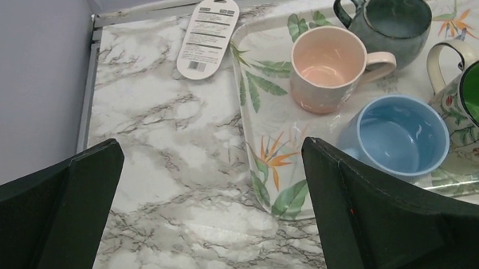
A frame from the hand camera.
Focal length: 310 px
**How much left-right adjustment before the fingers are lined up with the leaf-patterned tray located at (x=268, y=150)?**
Just about 6.6 cm to the right.

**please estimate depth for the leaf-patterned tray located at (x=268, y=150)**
42.5 cm from the camera.

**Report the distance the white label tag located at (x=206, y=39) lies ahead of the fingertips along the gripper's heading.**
32.1 cm from the fingertips.

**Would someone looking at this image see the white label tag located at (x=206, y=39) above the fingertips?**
Yes.

